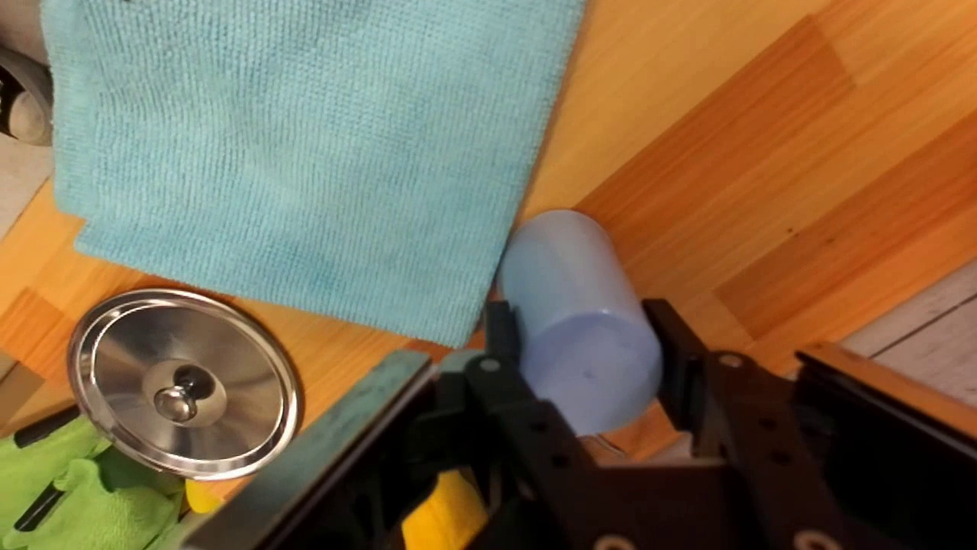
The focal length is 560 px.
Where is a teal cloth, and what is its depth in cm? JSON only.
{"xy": [300, 136], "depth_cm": 18.4}
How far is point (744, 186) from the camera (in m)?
0.191
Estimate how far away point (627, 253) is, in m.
0.203
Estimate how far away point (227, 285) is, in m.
0.201
